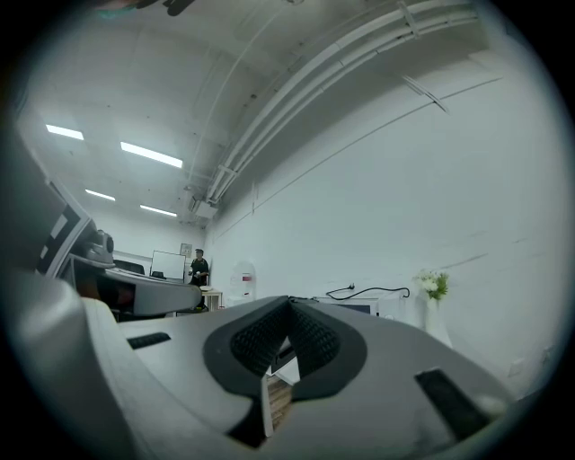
**Question:** Looking at this photo, is the microwave at [359, 307] or the point at [264, 212] farther from where the picture was taken?
**Answer:** point at [264, 212]

**Question:** the point at [264, 213] further than 97 centimeters from cam
Reply YES or NO.
**Answer:** YES

**Question:** Can you estimate how far the point at [264, 212] is from the microwave at [359, 307], in centimetres? No need to be exact. Just the number.
**Answer:** 174

**Question:** How far from the camera would you say the point at [311, 163] is, in centimetres? No need to be exact. Just the number.
**Answer:** 146

